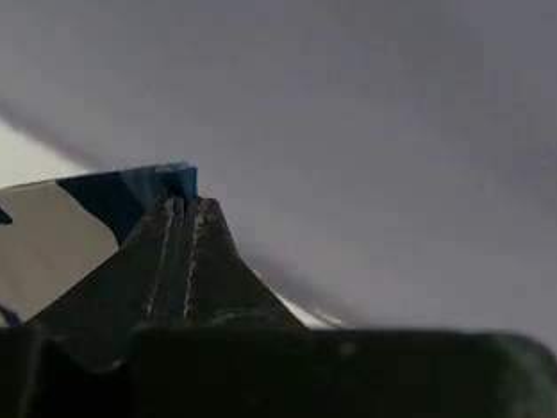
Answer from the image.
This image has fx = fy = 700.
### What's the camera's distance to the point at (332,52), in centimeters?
Looking through the camera, the point at (332,52) is about 50.8cm away.

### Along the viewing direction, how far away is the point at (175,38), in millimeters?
The distance between the lens and the point at (175,38) is 513mm.

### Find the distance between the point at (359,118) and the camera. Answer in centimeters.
From the viewpoint of this photo, the point at (359,118) is 56.8cm away.

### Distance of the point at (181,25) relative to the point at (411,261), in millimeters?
A straight line from the point at (411,261) to the point at (181,25) would be 372mm long.

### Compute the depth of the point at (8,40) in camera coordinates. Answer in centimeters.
In camera coordinates, the point at (8,40) has a depth of 53.3cm.

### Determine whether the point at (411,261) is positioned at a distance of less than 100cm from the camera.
yes

